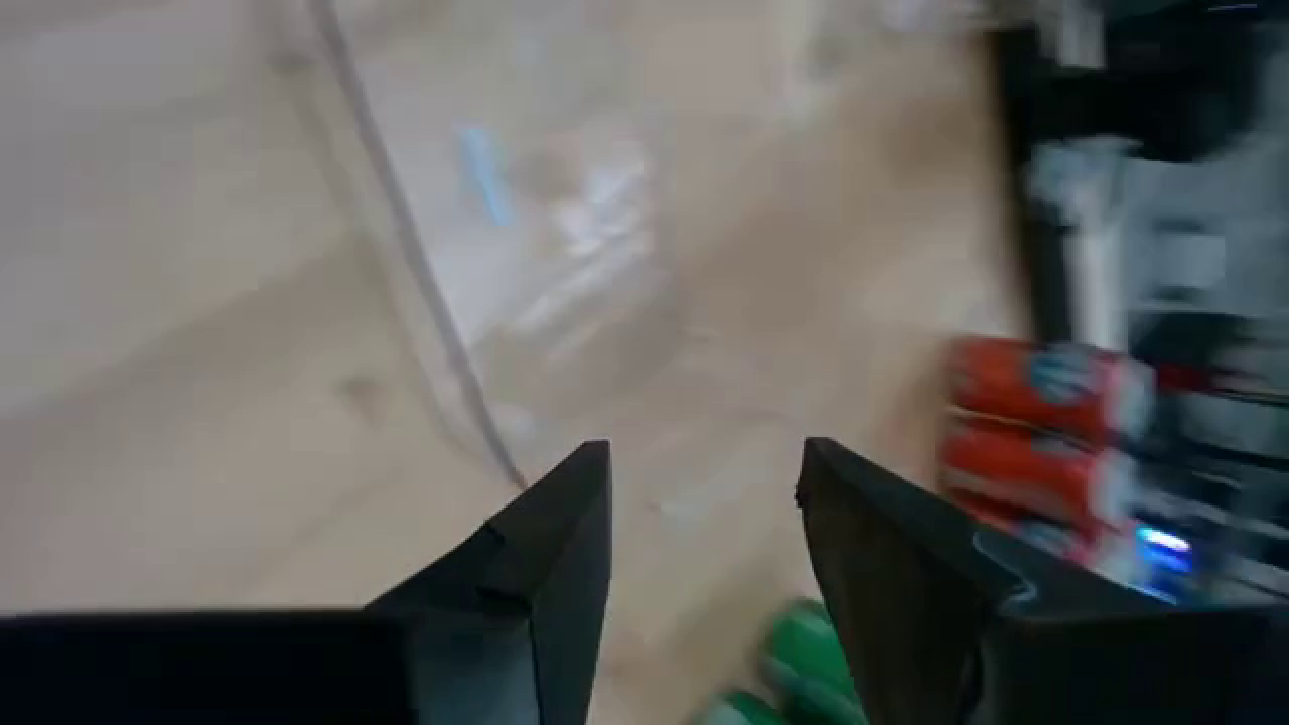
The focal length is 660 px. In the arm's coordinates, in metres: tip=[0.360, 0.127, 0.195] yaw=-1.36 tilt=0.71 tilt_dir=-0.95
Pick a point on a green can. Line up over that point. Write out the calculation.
Green can: at (802, 657)
Going straight down, the gripper lands at: (355, 372)
Error right in the picture ≈ 0.253 m
Error up in the picture ≈ -0.195 m
Picture right, in the arm's axes = (cos(yaw), sin(yaw)) = (cos(-1.36), sin(-1.36)) = (0.209, -0.978)
Picture up, in the arm's axes = (-sin(yaw), cos(yaw)) = (0.978, 0.209)
Move = error right × picture right + error up × picture up = 0.253 × (0.209, -0.978) + (-0.195) × (0.978, 0.209) = (-0.138, -0.288) m
New position = tip + move = (0.360, 0.127) + (-0.138, -0.288) = (0.222, -0.161) m
Length of the move = √((-0.138)² + (-0.288)²) = 0.319 m
Lined up before moving (within 0.02 m)? 0.319 ≥ 0.02, so no
